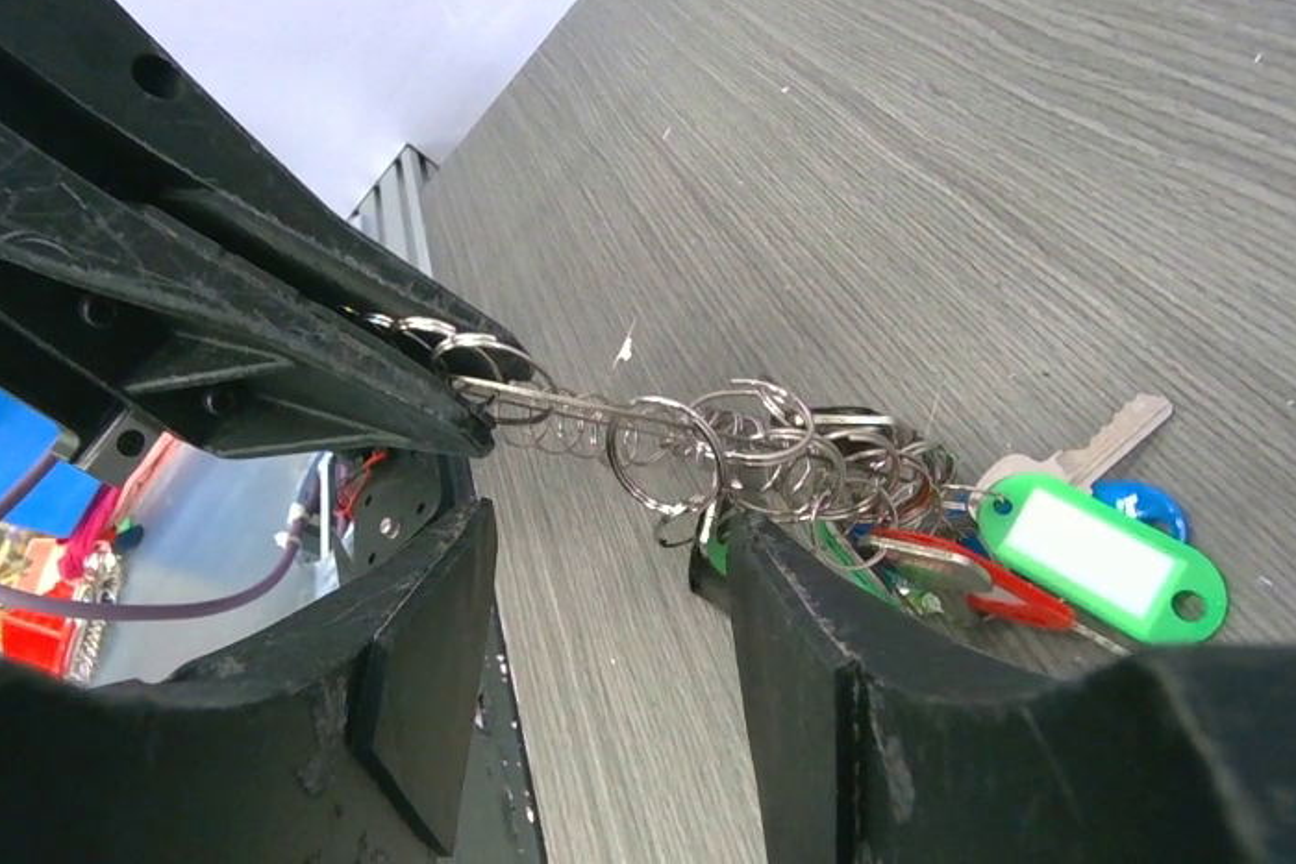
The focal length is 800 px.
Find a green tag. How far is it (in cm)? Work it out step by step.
Position in the image: (1061, 539)
Edges: (1080, 606), (1126, 517)
Span in pixels = √((1126 − 1080)² + (606 − 517)²) = 100 px
Real span ≈ 2.1 cm
Distance from the camera = focal length × real span / span in pixels = 800 × 2.1 / 100 = 16.8 cm
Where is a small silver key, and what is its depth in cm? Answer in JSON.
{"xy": [1082, 465], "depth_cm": 18.6}
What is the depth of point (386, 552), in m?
0.385
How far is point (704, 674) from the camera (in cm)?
23.8
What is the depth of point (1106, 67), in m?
0.228
